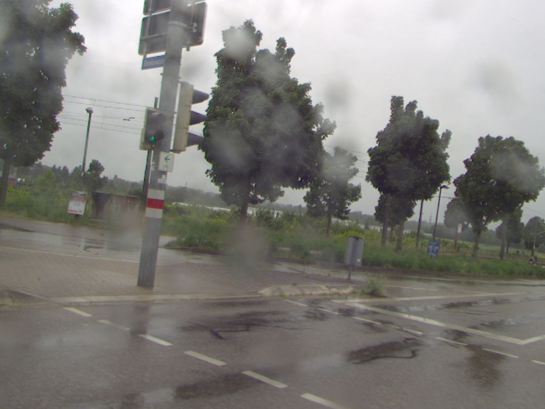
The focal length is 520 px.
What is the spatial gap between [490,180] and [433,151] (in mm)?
10587

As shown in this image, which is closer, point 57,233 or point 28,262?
point 28,262

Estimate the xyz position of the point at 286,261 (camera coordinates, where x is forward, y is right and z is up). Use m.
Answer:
(19.57, 0.55, -2.07)

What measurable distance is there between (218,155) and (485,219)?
2406 centimetres

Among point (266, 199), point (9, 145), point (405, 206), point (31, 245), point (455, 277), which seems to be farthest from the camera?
point (266, 199)

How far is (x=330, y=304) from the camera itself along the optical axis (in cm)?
979

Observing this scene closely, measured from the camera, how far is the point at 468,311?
11.5 m

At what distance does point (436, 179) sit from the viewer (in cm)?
2899

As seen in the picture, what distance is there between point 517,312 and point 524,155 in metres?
26.4

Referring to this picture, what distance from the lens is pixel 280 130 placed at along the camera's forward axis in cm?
2102

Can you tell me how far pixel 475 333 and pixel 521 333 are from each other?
132 centimetres

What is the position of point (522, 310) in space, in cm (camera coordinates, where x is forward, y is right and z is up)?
(1317, 641, -262)

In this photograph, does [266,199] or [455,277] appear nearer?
[455,277]

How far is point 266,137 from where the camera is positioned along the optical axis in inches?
858

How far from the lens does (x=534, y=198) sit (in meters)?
37.0

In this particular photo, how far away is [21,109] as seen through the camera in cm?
2042

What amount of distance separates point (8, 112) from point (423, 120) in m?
19.8

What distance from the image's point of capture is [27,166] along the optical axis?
70.3ft

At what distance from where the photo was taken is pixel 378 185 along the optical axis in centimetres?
2984

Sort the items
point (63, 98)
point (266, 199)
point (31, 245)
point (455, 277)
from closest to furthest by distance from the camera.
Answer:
point (31, 245) → point (63, 98) → point (455, 277) → point (266, 199)

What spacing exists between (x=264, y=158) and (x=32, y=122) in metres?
9.32

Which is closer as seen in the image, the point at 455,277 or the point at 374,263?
the point at 374,263

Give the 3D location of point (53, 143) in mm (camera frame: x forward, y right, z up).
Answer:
(22339, -9212, 2496)
